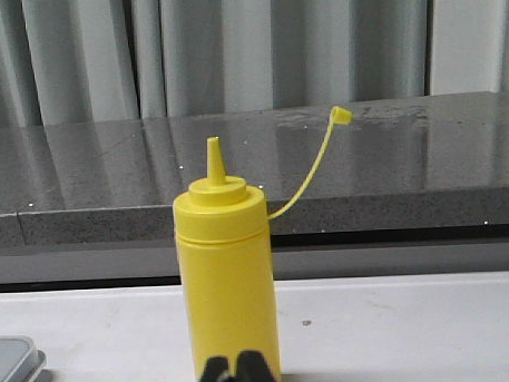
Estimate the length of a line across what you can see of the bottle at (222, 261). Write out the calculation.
Physical span ~ 5.9 cm
Opposite edges: (180, 265), (271, 257)
Span in the image = sqrt((271 - 180)**2 + (265 - 257)**2) = 91 px
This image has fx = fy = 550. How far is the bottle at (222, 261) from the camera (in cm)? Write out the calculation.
Distance from the camera = focal length * physical span / span in the image = 550 * 5.9 / 91 = 35.7 cm
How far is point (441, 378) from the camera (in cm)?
42.3
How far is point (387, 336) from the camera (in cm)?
48.3
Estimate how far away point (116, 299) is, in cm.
59.9
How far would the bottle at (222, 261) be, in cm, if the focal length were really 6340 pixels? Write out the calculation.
Distance from the camera = focal length * physical span / span in the image = 6340 * 5.9 / 91 = 411.1 cm
